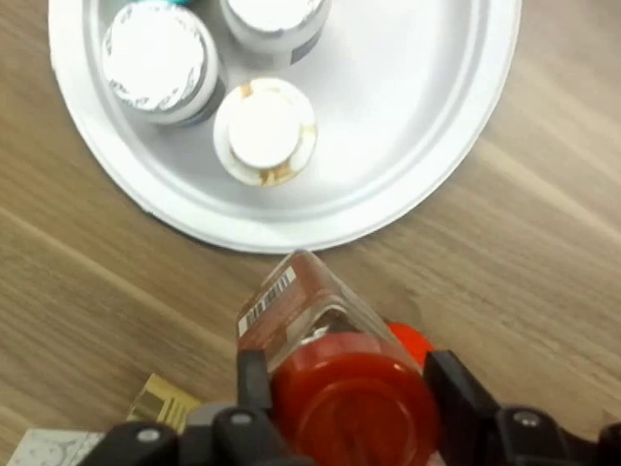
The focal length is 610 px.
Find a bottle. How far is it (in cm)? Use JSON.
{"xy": [161, 65], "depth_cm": 23.2}
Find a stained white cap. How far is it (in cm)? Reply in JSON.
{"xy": [265, 134], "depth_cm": 22.5}
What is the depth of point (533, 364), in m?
0.338
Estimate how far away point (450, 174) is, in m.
0.316
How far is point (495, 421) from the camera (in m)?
0.127
